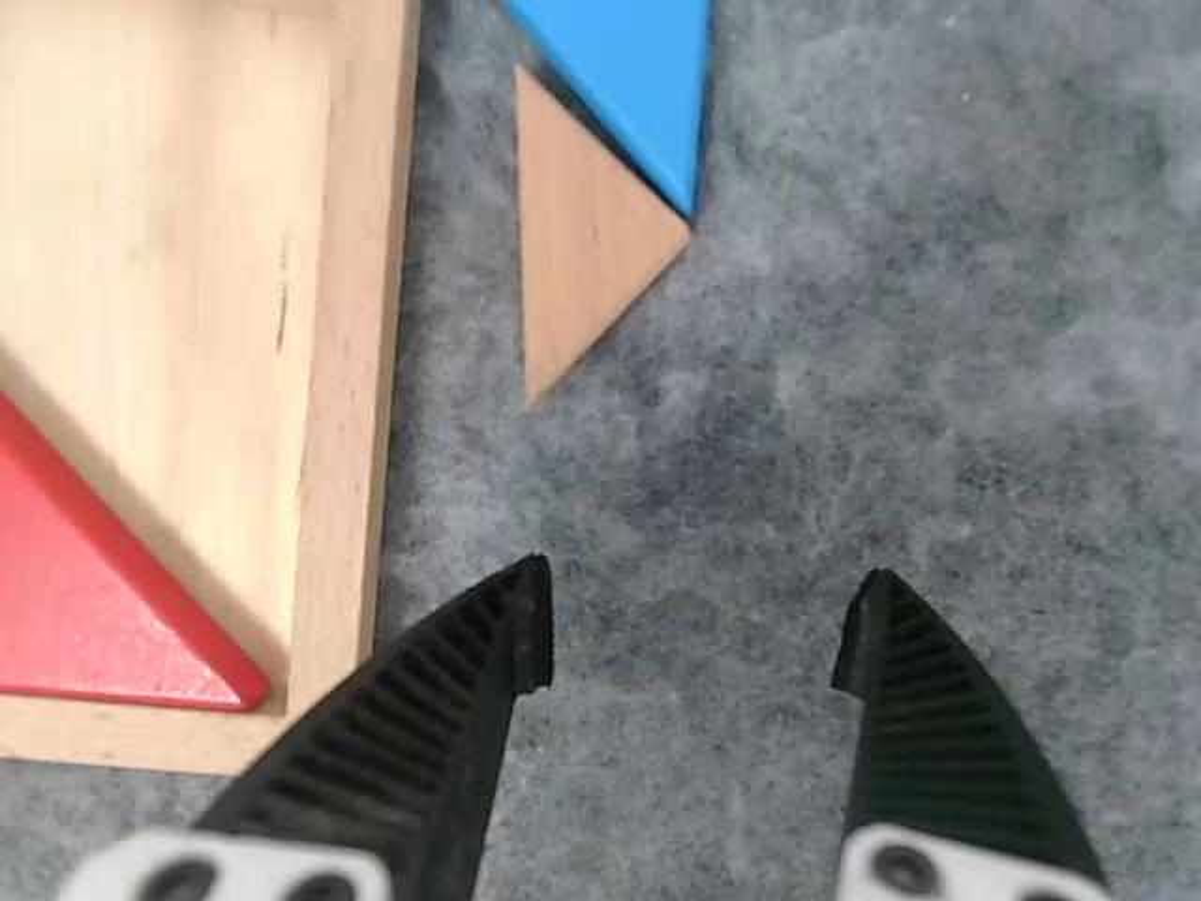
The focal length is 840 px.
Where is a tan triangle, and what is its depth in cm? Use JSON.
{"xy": [603, 235], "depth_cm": 12.1}
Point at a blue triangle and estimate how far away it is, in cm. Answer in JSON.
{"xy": [631, 57], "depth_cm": 11.9}
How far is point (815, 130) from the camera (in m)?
0.128
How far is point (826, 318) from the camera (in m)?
0.131
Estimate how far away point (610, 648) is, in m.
0.136
